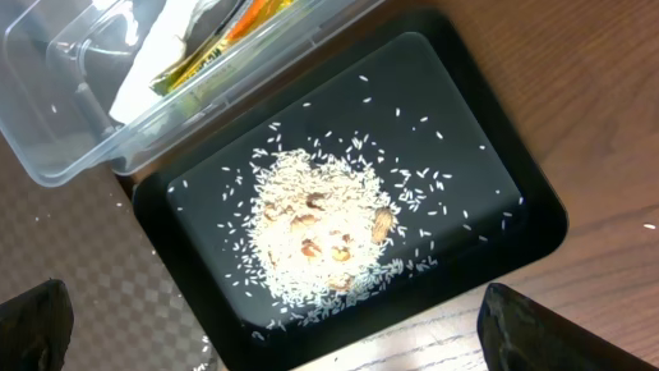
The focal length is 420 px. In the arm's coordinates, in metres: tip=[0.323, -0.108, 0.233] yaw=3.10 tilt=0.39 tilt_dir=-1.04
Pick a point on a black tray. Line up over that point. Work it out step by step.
Black tray: pixel (408, 68)
Going straight down, the gripper lands at: (338, 182)
Offset right in the picture ≈ 0.049 m
Offset up in the picture ≈ 0.087 m
Picture right, in the arm's axes = (cos(yaw), sin(yaw)) = (cos(3.10), sin(3.10)) = (-0.999, 0.042)
Picture up, in the arm's axes = (-sin(yaw), cos(yaw)) = (-0.042, -0.999)
Move = offset right * picture right + offset up * picture up = 0.049 * (-0.999, 0.042) + 0.087 * (-0.042, -0.999) = (-0.053, -0.085) m
Target = tip + move = (0.323, -0.108) + (-0.053, -0.085) = (0.270, -0.193) m
Length of the move = sqrt((-0.053)^2 + (-0.085)^2) = 0.100 m
Lined up before moving (within 0.02 m)? 0.100 >= 0.02, so no
